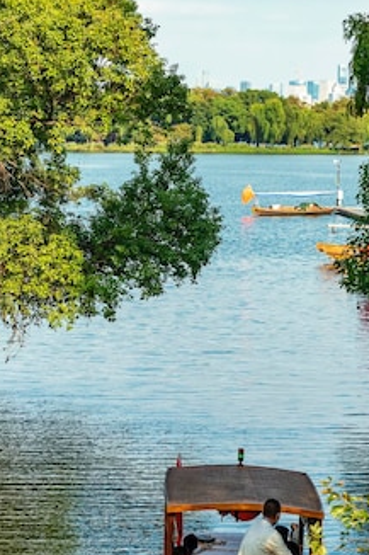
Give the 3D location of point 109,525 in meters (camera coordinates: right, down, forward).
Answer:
(-1.34, 4.44, 29.06)

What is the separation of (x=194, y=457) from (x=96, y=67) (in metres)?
8.58

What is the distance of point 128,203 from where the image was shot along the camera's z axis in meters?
35.2

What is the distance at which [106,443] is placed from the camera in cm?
3714

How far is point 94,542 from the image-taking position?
27777mm

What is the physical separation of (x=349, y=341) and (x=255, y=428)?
20231 millimetres

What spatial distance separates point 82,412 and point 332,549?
15526 mm

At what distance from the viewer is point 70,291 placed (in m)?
33.6

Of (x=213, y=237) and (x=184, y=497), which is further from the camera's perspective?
(x=213, y=237)

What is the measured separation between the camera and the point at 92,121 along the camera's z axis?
3452 cm

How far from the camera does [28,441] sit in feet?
122

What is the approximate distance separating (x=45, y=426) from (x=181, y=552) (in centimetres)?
1922

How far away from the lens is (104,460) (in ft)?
115

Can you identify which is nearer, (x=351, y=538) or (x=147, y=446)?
(x=351, y=538)

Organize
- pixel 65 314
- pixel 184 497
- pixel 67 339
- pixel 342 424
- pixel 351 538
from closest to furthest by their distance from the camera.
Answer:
pixel 184 497, pixel 351 538, pixel 65 314, pixel 342 424, pixel 67 339

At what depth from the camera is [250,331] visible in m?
61.8

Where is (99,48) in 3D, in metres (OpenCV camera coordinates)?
(-1.73, -4.66, 33.24)

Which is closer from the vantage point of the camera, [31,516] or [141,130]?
[31,516]

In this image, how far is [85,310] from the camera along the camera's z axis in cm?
3429

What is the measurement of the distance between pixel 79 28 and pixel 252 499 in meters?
15.1

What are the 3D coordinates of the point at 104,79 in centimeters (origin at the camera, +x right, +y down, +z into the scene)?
(-167, -414, 3410)

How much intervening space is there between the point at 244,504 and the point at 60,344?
3631 cm

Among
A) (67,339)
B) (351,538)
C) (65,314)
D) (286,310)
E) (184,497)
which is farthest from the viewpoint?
(286,310)
